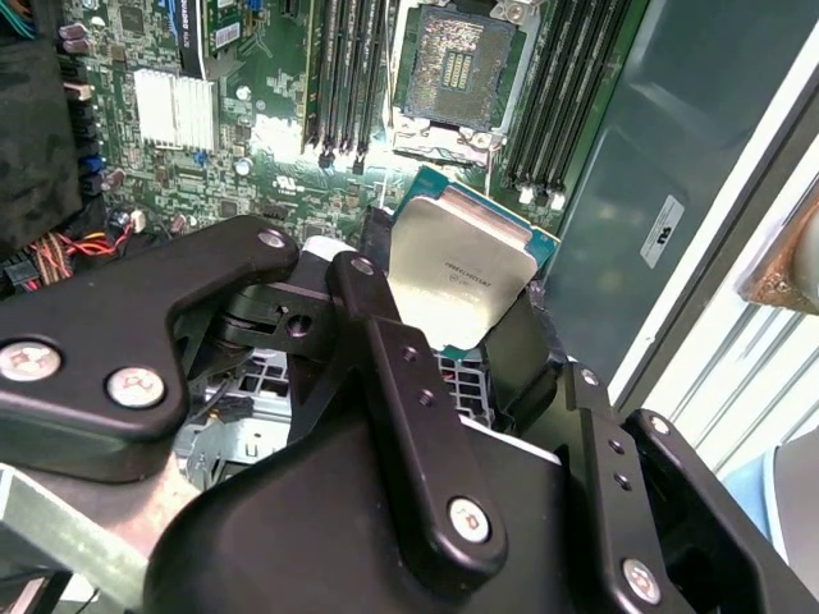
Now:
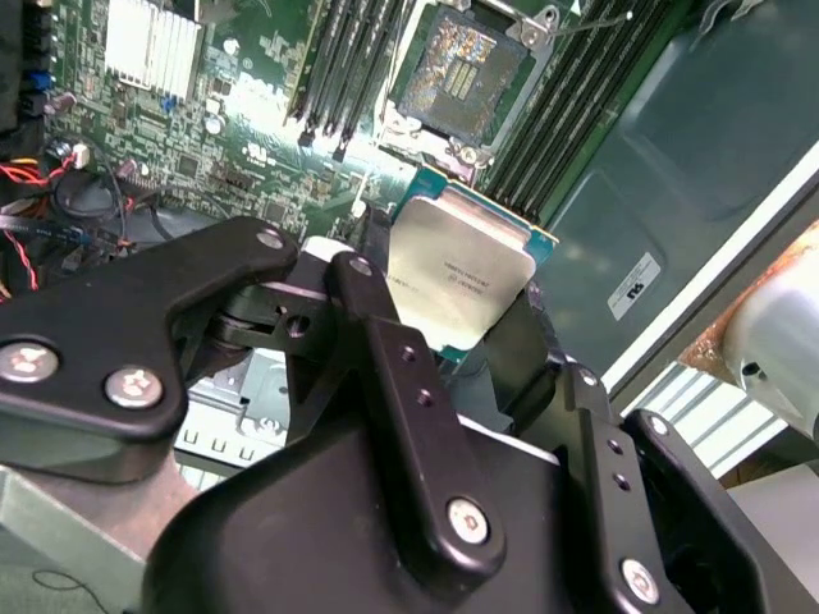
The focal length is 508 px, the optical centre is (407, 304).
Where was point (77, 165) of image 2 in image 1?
[137, 230]
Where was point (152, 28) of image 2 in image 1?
[174, 95]
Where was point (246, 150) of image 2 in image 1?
[276, 183]
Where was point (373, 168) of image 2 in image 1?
[392, 173]
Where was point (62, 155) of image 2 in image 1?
[123, 224]
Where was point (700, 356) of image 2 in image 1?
[772, 291]
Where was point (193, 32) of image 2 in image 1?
[208, 89]
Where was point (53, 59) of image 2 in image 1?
[100, 143]
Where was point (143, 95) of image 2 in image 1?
[178, 155]
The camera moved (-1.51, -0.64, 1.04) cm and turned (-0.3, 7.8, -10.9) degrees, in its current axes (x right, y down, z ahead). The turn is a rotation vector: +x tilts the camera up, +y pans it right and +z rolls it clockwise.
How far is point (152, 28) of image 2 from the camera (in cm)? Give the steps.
Match in image 1: (174, 95)
Lens distortion: small
With the camera's turn undone = (174, 95) rotated by (0.3, -7.8, 10.9) degrees = (133, 27)
Parallax in x = 133 - 152 = -19 px
Pixels from centre = 133 - 407 = -274 px
Depth = (focal length * move right - pixels from centre * move ahead) / parallax = (508 * (-1.51) - (-274) * 1.04) / (-19) = (-767.08 - (-284.96)) / (-19) = -482.12 / (-19) = 25.4 cm
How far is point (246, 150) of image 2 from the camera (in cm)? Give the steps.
Match in image 1: (276, 183)
Lens distortion: small
With the camera's turn undone = (276, 183) rotated by (0.3, -7.8, 10.9) degrees = (227, 145)
Parallax in x = 227 - 246 = -19 px
Pixels from centre = 227 - 407 = -180 px
Depth = (focal length * move right - pixels from centre * move ahead) / parallax = (508 * (-1.51) - (-180) * 1.04) / (-19) = (-767.08 - (-187.2)) / (-19) = -579.88 / (-19) = 30.5 cm
